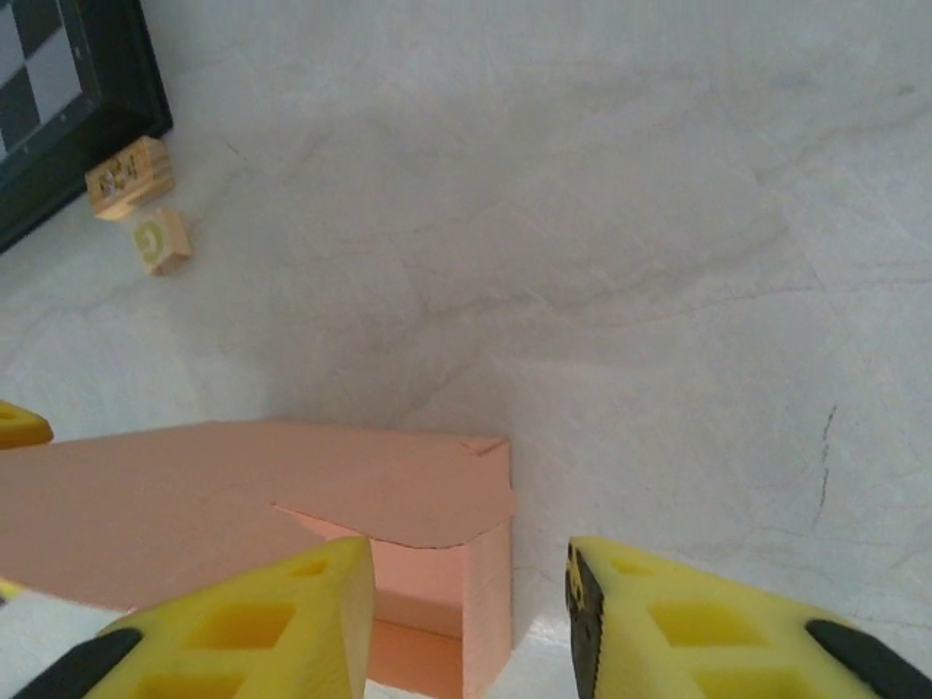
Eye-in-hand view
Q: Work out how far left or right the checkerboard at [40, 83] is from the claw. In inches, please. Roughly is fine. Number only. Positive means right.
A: -10
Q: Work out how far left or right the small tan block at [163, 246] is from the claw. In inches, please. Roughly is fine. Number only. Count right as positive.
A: -7
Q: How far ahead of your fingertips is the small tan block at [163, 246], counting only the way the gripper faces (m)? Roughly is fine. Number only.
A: 0.26
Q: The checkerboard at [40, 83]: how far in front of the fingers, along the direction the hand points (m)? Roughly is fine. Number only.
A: 0.30
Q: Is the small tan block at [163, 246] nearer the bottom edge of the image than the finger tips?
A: no
